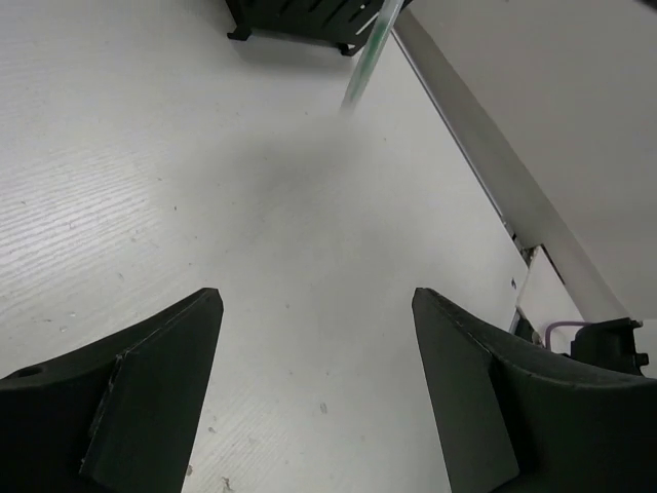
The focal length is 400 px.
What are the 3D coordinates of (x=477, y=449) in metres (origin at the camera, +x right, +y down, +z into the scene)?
(0.031, 0.042, 0.085)

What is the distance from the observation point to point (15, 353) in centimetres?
19.8

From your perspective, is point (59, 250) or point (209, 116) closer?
point (59, 250)

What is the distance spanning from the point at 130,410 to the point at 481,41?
2.273ft

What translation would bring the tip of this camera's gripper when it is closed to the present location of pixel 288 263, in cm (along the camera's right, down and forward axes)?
(-2.9, -0.7, 18.1)

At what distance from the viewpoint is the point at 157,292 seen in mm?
253

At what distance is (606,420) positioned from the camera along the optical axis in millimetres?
49

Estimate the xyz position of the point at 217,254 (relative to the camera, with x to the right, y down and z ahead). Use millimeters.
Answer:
(-83, 1, 290)

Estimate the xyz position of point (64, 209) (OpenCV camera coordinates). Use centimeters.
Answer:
(-15.7, -2.5, 23.3)

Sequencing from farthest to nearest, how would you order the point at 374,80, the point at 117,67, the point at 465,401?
1. the point at 374,80
2. the point at 117,67
3. the point at 465,401

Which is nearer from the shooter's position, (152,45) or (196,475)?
(196,475)

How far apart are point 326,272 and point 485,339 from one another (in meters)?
0.267

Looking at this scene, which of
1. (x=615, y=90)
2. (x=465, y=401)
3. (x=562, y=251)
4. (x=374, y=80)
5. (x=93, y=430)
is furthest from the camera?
(x=562, y=251)

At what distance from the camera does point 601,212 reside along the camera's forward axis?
64.7 cm

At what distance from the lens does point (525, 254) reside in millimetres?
693

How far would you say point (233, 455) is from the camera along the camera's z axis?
0.252m

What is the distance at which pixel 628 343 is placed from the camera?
40.6 cm

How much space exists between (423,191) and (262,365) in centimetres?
32.1

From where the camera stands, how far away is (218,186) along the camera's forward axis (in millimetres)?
309

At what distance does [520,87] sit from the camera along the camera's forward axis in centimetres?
61.7

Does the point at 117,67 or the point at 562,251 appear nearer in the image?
the point at 117,67

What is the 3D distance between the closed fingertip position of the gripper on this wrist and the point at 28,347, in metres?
0.161

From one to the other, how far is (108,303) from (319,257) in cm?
17.4

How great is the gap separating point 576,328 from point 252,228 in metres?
0.638

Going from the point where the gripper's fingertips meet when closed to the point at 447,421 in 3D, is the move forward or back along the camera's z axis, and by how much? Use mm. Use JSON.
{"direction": "back", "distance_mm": 42}

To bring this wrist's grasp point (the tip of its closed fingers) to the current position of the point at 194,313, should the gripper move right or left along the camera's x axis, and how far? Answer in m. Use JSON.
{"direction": "left", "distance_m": 0.036}

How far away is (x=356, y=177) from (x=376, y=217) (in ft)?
0.156
